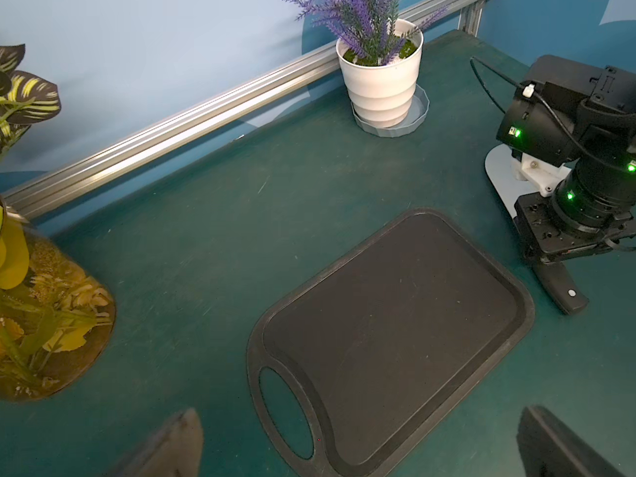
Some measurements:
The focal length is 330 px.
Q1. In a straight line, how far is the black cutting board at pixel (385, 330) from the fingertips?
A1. 28.1 cm

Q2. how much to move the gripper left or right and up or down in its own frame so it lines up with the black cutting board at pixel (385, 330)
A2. right by 2.6 cm / down by 18.3 cm

